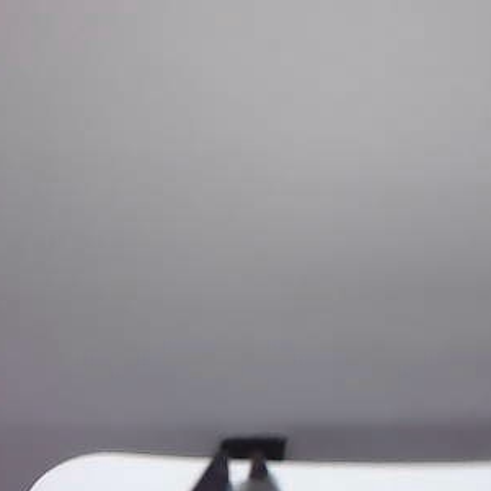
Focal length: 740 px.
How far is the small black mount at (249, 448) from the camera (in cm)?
99.8
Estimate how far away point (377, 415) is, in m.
1.00
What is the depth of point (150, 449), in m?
0.97
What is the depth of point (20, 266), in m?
0.85
